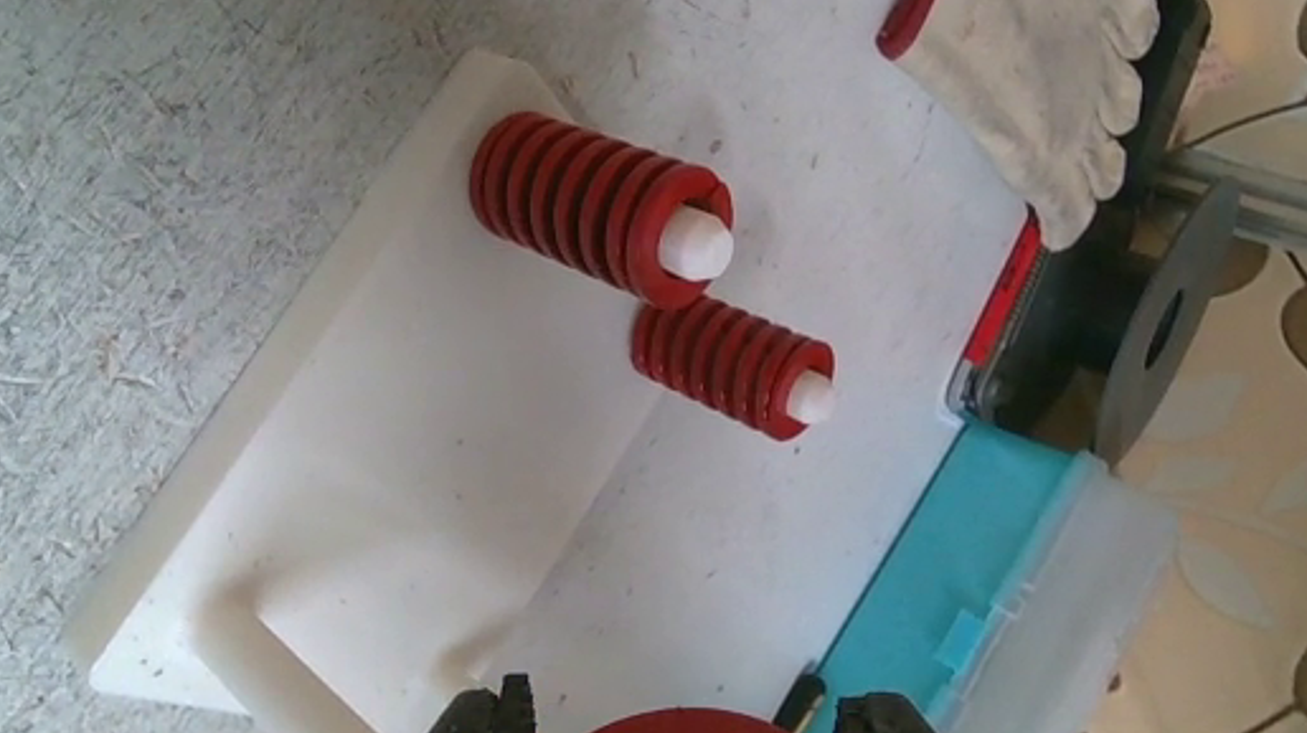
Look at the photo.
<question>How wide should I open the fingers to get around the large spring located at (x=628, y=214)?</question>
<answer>About 27 mm</answer>
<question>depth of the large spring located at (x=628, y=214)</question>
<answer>About 195 mm</answer>
